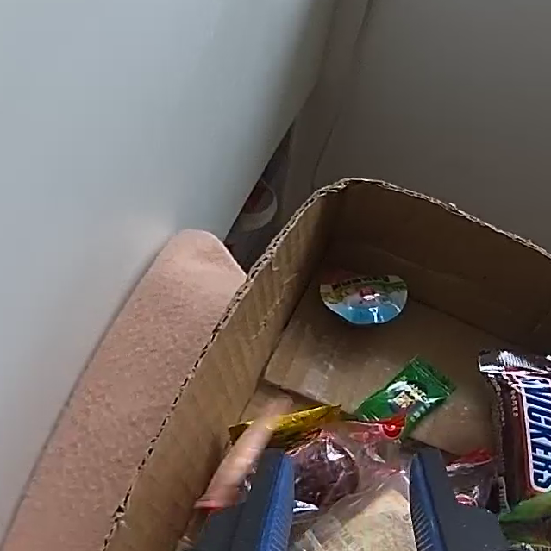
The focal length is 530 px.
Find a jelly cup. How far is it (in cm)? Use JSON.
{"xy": [364, 299], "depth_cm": 24.6}
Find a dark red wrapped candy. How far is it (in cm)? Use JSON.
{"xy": [328, 476], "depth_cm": 18.3}
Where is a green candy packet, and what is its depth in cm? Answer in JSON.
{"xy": [405, 394], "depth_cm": 24.3}
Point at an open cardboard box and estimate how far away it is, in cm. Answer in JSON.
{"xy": [190, 411], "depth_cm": 17.6}
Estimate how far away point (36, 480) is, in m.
0.20
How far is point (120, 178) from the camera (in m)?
0.22
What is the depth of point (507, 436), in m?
0.21
